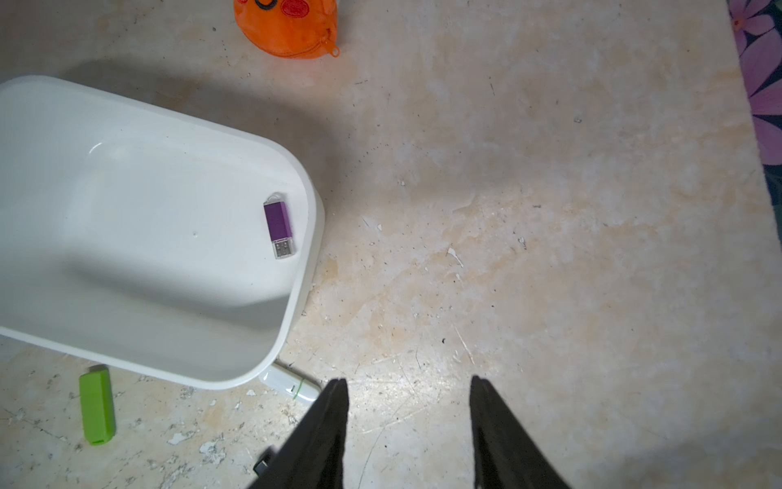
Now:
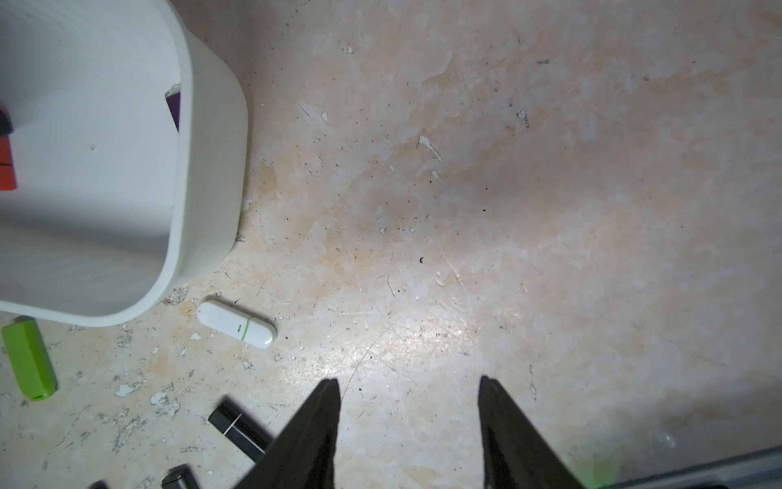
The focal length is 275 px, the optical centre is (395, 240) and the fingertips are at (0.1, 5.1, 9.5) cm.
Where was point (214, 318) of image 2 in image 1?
[271, 378]
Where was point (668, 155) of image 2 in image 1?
[621, 278]
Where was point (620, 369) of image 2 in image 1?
[591, 438]
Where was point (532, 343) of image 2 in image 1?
[525, 413]
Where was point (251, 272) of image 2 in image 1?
[307, 341]
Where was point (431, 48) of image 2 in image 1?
[461, 189]
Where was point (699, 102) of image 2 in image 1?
[640, 244]
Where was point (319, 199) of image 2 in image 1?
[369, 288]
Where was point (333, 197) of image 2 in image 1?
[380, 286]
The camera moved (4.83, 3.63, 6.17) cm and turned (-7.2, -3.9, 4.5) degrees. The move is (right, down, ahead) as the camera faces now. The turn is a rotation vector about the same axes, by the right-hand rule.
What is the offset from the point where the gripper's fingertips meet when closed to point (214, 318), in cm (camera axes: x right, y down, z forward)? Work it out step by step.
Same point in image 1: (271, 378)
Lens distortion: small
With the camera's turn undone = (271, 378) rotated by (7.2, 3.9, -4.5) degrees = (308, 342)
Disparity in x = 308 - 214 = 94 px
Pixels from centre = 308 - 395 = -87 px
Depth = (focal length × move right - pixels from centre × move ahead) / disparity = (275 × 4.83 - (-87) × 6.17) / 94 = (1328.25 - (-536.79)) / 94 = 1865.04 / 94 = 19.8 cm
Right of the camera ≈ -13.1 cm
Down from the camera ≈ 5.3 cm
From the fingertips = (right, down, depth) - fingertips = (-13.1, 5.3, 19.8) - (0.1, 5.1, 9.5) = (-13.2, 0.2, 10.3) cm
Between the fingers? no
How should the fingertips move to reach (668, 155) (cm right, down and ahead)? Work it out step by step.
Same point in image 1: (621, 278)
Lens distortion: small, but non-square pixels can throw off triangulation
Depth ≈ 17.9 cm
Right of the camera ≈ 17.8 cm
Down from the camera ≈ -5.2 cm
From the fingertips = (right, down, depth) - fingertips = (17.8, -5.2, 17.9) - (0.1, 5.1, 9.5) = (17.7, -10.3, 8.4) cm
Between the fingers? no
